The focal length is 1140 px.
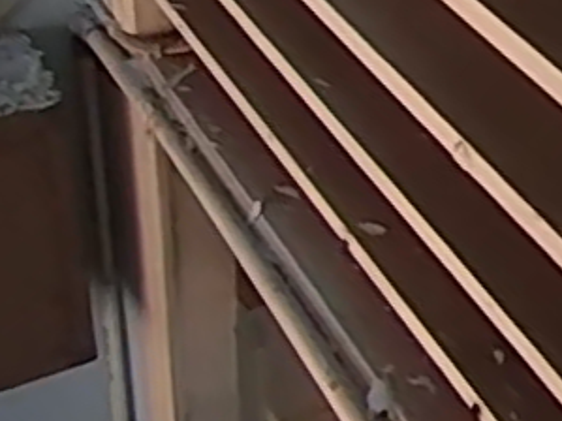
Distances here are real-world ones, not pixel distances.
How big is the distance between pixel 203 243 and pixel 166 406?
0.354 m

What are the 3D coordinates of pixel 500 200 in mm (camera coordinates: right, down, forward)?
(121, -6, 633)

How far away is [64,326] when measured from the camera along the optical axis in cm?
133.2

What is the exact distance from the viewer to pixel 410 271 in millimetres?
834

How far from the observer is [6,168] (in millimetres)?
1148

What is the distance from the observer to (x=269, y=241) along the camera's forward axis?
0.989 m

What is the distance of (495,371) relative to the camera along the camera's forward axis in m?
0.767

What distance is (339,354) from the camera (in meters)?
0.888

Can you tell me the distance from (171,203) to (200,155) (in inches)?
15.66

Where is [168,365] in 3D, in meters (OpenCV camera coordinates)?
(-0.166, 0.228, 1.670)

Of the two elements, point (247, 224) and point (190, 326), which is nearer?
point (247, 224)

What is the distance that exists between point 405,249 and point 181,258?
71.6cm

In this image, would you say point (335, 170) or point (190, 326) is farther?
point (190, 326)

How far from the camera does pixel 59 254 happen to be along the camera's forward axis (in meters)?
1.222

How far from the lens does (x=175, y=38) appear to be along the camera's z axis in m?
1.184

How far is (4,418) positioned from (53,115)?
24.32 inches

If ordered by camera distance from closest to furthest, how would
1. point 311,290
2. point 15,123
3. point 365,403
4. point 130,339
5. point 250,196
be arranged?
point 365,403 < point 311,290 < point 250,196 < point 15,123 < point 130,339

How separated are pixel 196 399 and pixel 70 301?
1.691 feet

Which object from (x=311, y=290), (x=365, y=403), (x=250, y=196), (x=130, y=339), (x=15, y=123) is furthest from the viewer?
(x=130, y=339)

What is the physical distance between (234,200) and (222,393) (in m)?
0.804

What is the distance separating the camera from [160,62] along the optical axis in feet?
3.865

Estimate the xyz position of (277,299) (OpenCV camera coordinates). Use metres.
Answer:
(-0.003, 0.075, 0.953)

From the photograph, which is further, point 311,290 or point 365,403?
point 311,290
